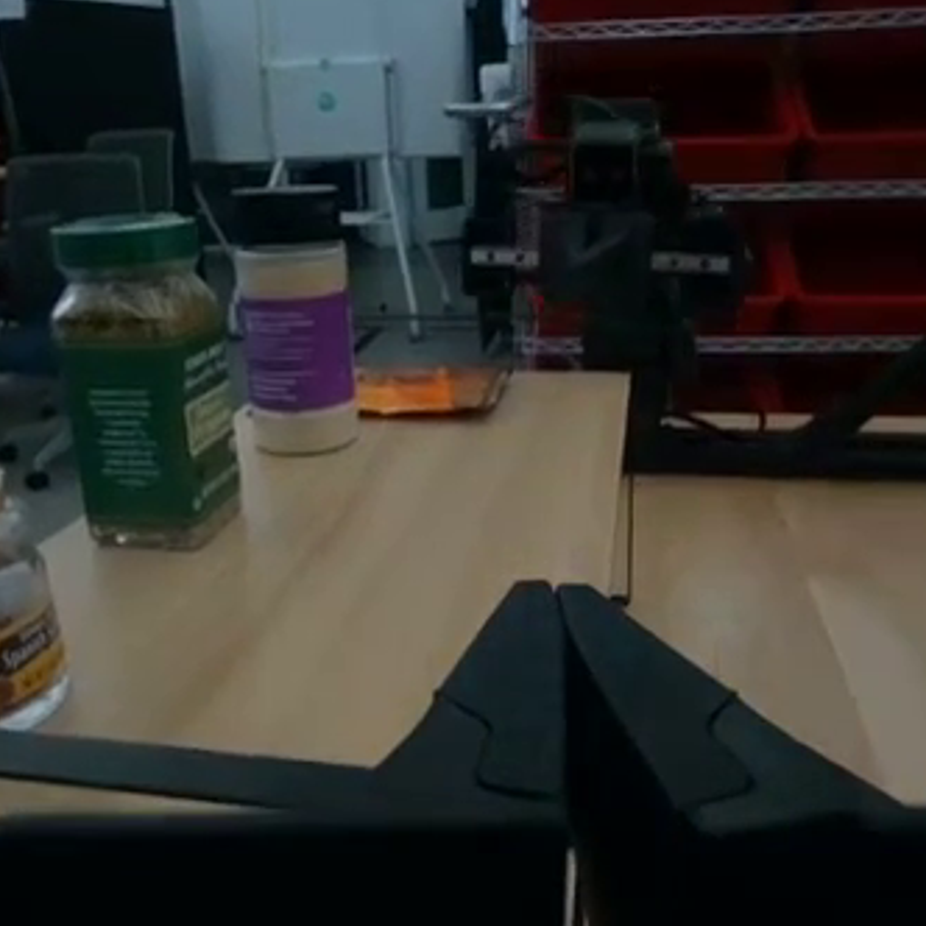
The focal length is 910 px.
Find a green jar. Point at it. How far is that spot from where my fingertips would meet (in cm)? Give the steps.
Where the fingertips would meet: pixel (566, 631), depth ≈ 11.0 cm
Green jar: pixel (138, 313), depth ≈ 29.4 cm
Forward = object depth - fingertip depth = 29.4 - 11.0 = 18.4 cm
Right of the fingertips ≈ -12.3 cm
Down from the fingertips ≈ -7.1 cm
Distance = sqrt(forward^2 + right^2 + down^2) = sqrt(18.4^2 + (-12.3)^2 + (-7.1)^2) = 23.2 cm
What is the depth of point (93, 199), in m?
3.125
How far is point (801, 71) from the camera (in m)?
1.970
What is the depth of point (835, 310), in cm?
193.9
